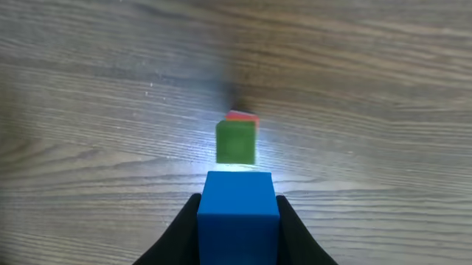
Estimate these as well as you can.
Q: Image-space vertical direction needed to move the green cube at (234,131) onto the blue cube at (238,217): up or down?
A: down
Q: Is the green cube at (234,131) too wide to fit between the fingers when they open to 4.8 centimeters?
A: no
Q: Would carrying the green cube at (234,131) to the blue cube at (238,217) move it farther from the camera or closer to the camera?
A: closer
